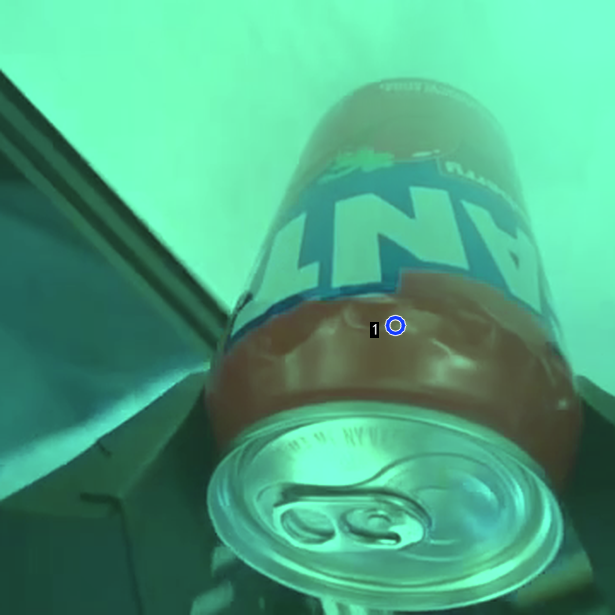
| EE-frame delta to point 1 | left by 4 millimetres, up by 25 millimetres and back by 23 millimetres |
